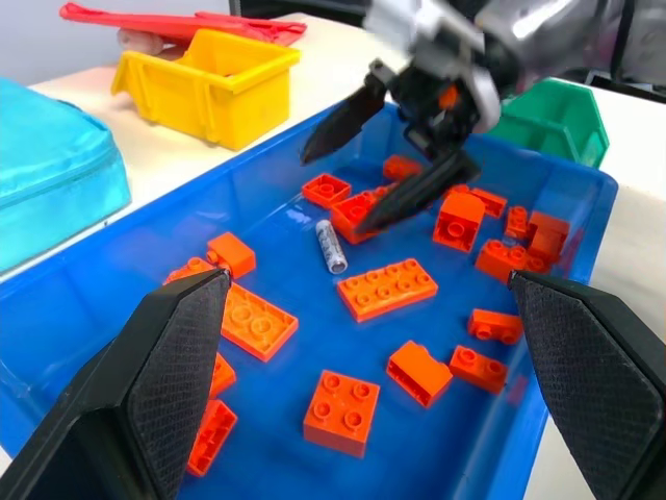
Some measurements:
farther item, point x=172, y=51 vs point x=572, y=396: point x=172, y=51
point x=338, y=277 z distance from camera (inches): 11
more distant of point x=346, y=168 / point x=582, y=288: point x=346, y=168
